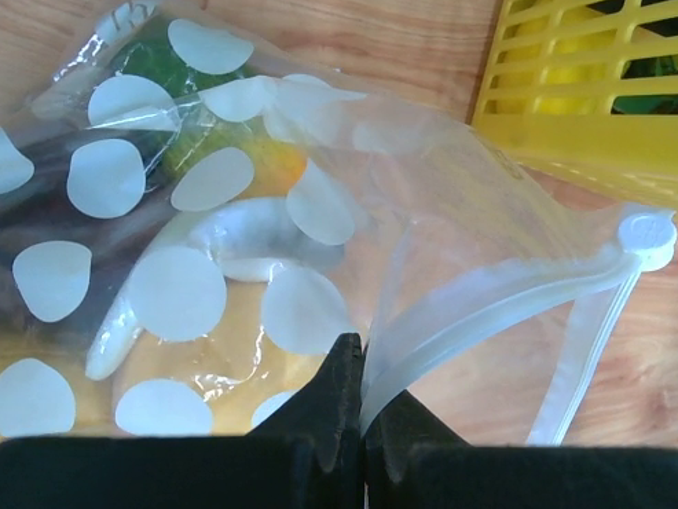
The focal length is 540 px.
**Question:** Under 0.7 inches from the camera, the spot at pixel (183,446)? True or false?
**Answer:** false

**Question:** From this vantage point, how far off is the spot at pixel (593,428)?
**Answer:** 17.5 inches

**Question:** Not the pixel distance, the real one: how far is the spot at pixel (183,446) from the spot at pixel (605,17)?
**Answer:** 10.8 inches

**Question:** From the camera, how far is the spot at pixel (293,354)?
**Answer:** 8.0 inches

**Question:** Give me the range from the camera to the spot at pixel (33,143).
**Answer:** 8.7 inches

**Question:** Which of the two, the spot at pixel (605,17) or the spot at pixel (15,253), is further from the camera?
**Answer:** the spot at pixel (605,17)

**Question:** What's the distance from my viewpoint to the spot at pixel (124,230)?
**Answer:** 8.7 inches

